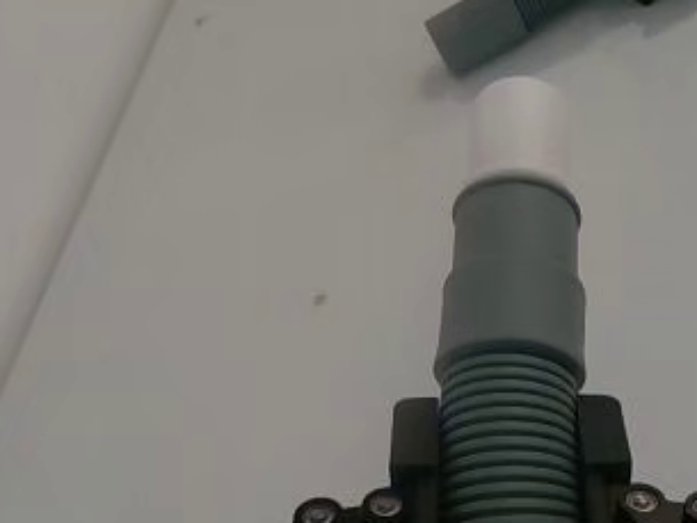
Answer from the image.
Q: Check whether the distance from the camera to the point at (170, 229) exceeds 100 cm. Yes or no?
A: No
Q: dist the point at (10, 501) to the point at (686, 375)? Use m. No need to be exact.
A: About 0.25 m
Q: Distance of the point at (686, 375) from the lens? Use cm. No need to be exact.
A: About 25 cm
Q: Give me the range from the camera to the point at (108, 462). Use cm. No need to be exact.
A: About 33 cm
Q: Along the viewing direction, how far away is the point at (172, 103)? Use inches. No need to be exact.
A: About 20 in
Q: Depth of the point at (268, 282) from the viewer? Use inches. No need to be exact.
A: About 14 in
